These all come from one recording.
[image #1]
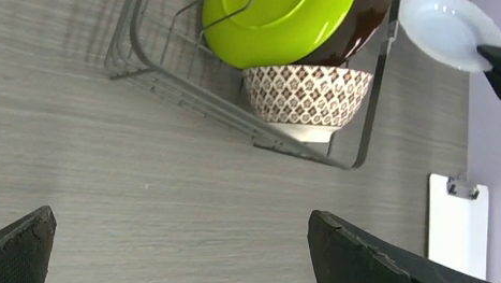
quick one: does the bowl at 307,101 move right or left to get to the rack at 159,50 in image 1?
left
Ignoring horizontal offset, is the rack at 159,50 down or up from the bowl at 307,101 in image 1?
up
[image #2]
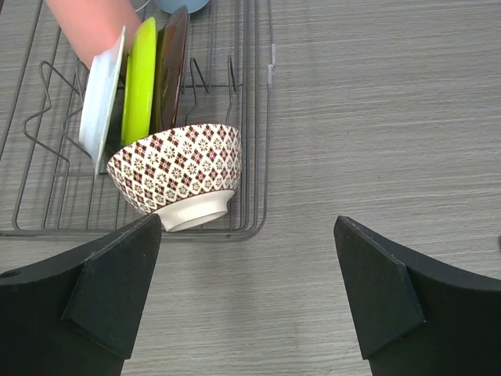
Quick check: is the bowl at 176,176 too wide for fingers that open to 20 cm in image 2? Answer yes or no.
no
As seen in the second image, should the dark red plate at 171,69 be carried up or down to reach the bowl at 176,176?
down
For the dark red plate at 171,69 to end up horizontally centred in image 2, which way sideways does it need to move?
right
